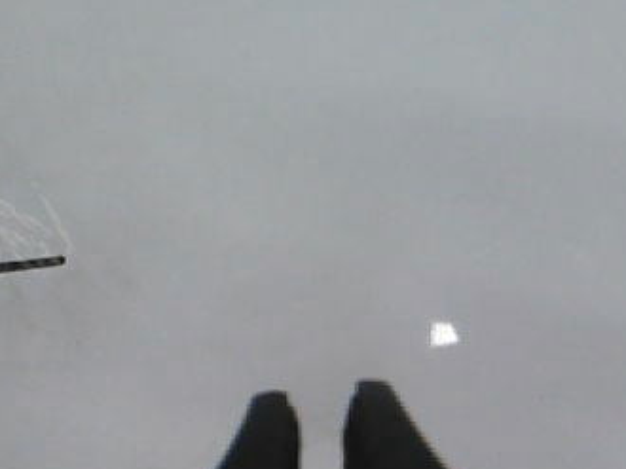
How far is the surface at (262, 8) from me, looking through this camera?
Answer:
Approximately 0.302 m
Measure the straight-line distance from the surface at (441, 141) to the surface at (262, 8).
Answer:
Approximately 0.073 m
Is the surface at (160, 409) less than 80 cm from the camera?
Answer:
Yes
